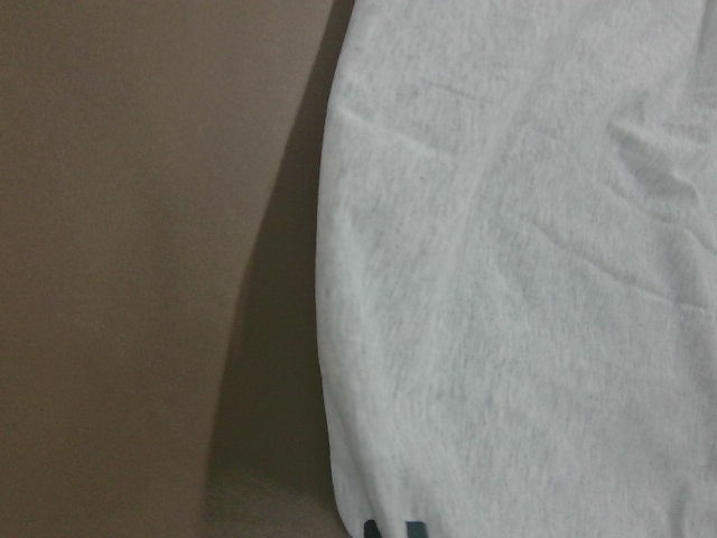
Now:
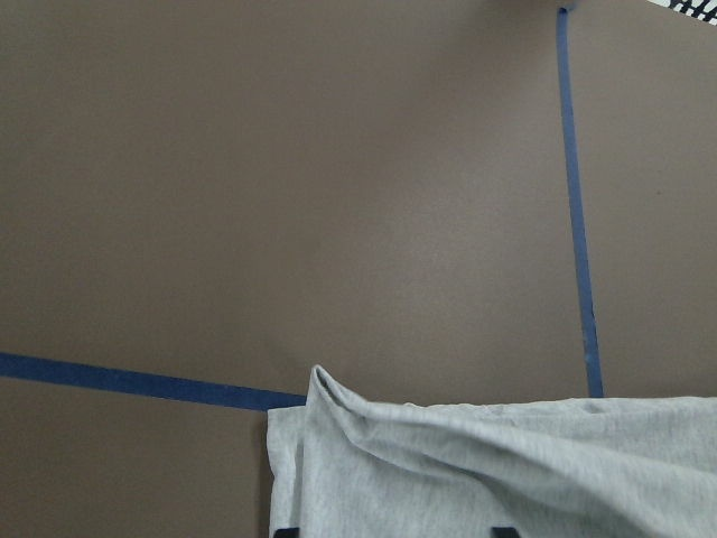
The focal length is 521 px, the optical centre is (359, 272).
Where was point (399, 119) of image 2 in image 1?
out of view
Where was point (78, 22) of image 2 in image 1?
out of view
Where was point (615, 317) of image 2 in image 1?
out of view
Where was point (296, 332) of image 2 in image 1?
out of view
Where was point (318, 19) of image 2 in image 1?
out of view
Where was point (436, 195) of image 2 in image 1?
out of view
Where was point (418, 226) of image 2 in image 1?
out of view
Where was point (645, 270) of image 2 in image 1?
out of view
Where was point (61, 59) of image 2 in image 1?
out of view
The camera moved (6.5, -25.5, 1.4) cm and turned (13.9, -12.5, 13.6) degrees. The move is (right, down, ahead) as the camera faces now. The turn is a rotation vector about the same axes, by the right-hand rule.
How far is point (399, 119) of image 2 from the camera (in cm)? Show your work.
In image 1: out of view, so can't triangulate
Depth by eye ≈ 33.8 cm
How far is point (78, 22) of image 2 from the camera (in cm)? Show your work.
In image 1: out of view, so can't triangulate
Depth by eye ≈ 30.0 cm
